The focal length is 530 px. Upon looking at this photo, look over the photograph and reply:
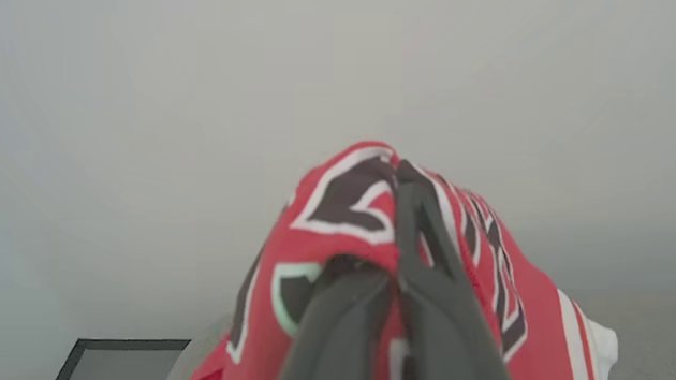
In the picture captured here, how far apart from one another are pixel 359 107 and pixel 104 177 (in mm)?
340

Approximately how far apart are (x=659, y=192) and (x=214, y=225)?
54.9cm

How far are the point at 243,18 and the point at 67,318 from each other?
2.180ft

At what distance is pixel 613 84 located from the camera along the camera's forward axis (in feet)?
1.587

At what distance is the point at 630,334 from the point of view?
1.479 ft

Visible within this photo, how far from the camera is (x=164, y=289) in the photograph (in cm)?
82.6

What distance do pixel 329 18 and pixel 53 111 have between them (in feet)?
1.115

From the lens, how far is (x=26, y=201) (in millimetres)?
728

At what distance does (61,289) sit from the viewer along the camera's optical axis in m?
0.862

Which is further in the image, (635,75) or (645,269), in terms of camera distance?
(645,269)

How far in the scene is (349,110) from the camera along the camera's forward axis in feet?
1.805

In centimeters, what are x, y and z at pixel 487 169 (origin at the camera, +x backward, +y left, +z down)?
(-58.0, -16.9, -2.3)

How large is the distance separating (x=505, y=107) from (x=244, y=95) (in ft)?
0.892

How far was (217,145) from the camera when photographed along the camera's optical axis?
0.611 metres

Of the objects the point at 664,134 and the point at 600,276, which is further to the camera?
the point at 600,276

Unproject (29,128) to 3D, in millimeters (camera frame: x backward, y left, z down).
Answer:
(-636, 352, -72)

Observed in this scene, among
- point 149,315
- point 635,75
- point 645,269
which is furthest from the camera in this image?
point 149,315

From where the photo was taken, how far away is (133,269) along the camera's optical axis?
80.2 cm

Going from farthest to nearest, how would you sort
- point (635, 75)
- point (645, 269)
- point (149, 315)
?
point (149, 315) > point (645, 269) > point (635, 75)

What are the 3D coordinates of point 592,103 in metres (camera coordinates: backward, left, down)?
(-0.501, -0.258, -0.087)

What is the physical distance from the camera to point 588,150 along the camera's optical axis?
541 mm

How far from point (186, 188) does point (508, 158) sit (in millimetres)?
386
